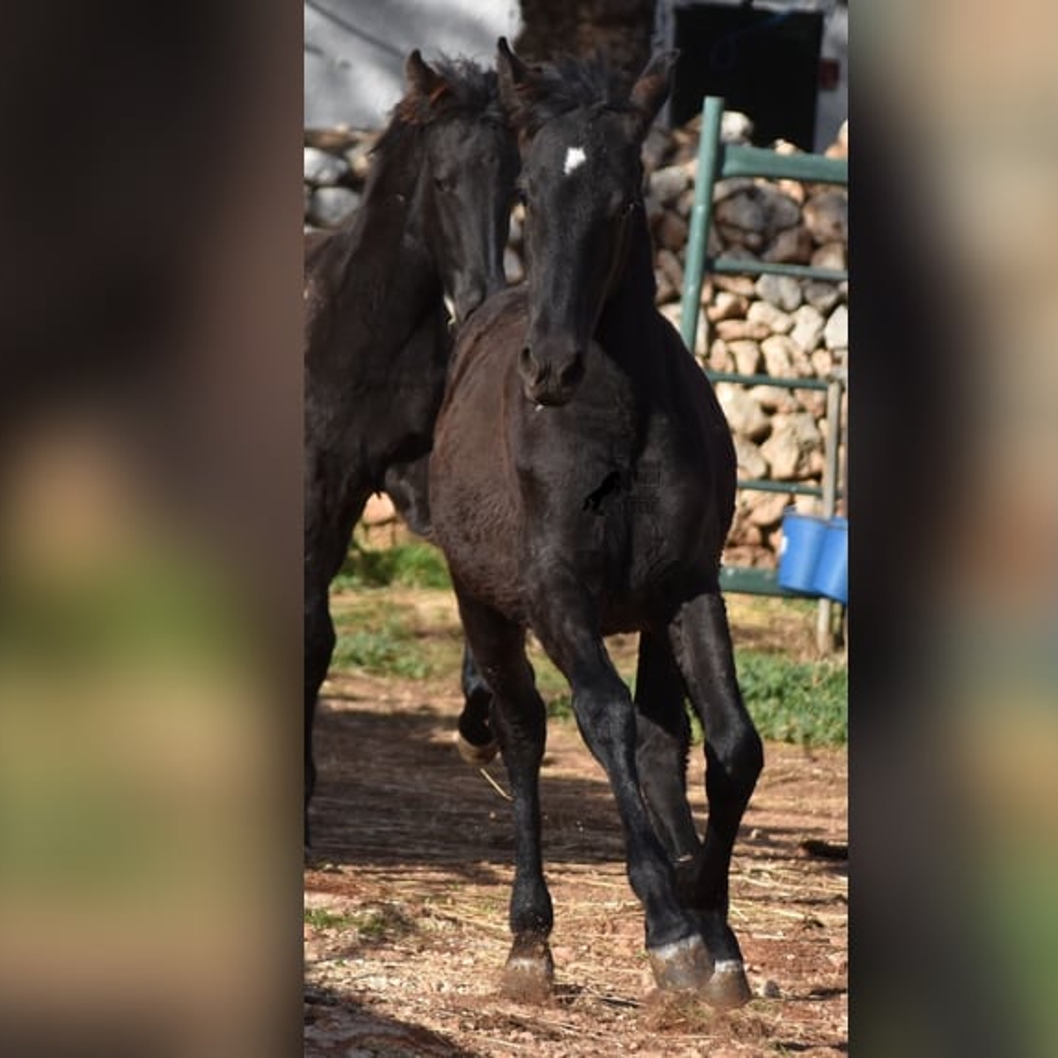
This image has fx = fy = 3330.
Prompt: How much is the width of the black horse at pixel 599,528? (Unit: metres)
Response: 0.4 meters

